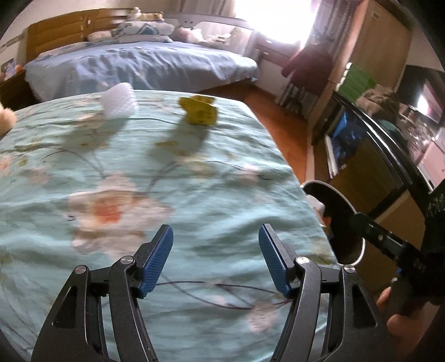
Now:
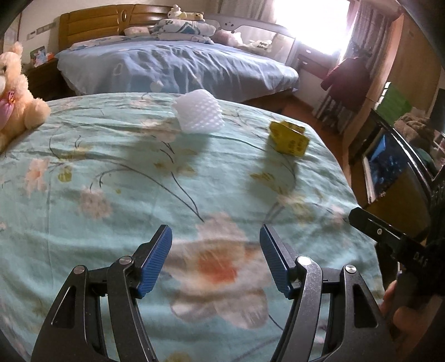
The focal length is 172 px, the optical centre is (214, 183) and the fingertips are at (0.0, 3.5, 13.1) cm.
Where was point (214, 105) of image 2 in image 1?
[128, 92]
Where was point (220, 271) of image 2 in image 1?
[108, 214]
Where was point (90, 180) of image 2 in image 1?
[38, 162]
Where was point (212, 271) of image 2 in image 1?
[103, 214]
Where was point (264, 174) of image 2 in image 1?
[169, 142]
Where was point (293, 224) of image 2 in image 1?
[188, 178]
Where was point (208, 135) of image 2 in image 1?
[127, 119]
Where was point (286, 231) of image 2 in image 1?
[179, 185]
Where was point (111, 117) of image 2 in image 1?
[59, 117]
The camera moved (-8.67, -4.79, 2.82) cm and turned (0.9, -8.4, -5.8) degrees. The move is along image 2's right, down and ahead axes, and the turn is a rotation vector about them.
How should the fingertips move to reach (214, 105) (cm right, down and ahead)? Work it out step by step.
Same point in image 1: (128, 92)
Lens distortion: too large to triangulate
Depth ≈ 21.0 cm
Right of the camera ≈ 0.1 cm
Down from the camera ≈ -10.3 cm
From the fingertips = (right, down, depth) - fingertips = (0.1, -10.3, 21.0) - (0.0, 3.5, 13.1) = (0.1, -13.8, 7.9) cm
Between the fingers? no
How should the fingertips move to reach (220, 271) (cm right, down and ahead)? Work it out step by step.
Same point in image 1: (108, 214)
Lens distortion: too large to triangulate
Depth ≈ 12.5 cm
Right of the camera ≈ 0.5 cm
Down from the camera ≈ 7.1 cm
From the fingertips = (right, down, depth) - fingertips = (0.5, 7.1, 12.5) - (0.0, 3.5, 13.1) = (0.5, 3.6, -0.6) cm
Between the fingers? no
